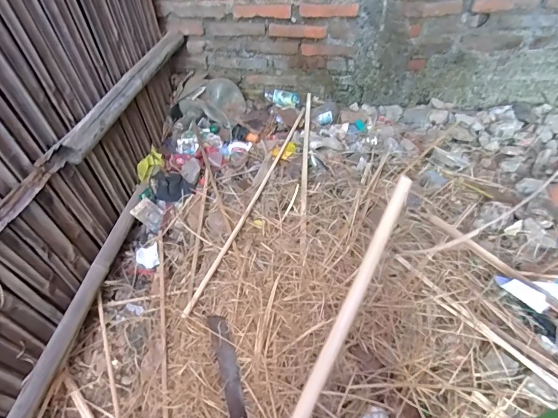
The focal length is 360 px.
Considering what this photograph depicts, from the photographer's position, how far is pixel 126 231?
1.06m

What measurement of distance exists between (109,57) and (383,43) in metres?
0.92

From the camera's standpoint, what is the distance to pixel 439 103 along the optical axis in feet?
4.73

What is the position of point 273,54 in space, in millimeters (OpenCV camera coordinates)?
(-22, -595, 1387)

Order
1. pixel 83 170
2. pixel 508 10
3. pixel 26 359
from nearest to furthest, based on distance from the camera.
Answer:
pixel 26 359, pixel 83 170, pixel 508 10

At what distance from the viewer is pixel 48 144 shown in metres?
0.82

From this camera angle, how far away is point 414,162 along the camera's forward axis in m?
1.23

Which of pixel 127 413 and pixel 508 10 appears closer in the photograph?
pixel 127 413

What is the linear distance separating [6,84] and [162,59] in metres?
0.55

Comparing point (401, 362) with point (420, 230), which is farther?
point (420, 230)

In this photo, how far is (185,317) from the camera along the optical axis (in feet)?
2.90

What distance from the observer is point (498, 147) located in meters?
1.32

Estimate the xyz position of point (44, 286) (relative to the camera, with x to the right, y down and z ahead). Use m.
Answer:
(-0.523, 0.173, 0.805)

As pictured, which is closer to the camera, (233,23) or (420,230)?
(420,230)

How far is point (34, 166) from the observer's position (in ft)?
2.55

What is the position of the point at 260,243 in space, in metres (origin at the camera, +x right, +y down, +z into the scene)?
(-0.051, 0.099, 1.028)

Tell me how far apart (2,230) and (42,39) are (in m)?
0.42

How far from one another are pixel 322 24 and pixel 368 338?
3.477 feet

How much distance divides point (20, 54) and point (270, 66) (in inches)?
34.49

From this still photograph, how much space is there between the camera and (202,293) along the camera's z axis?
3.016 feet

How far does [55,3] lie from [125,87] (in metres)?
0.25

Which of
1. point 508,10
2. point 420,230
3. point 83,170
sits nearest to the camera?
point 83,170

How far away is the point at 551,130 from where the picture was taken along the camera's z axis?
1333 millimetres
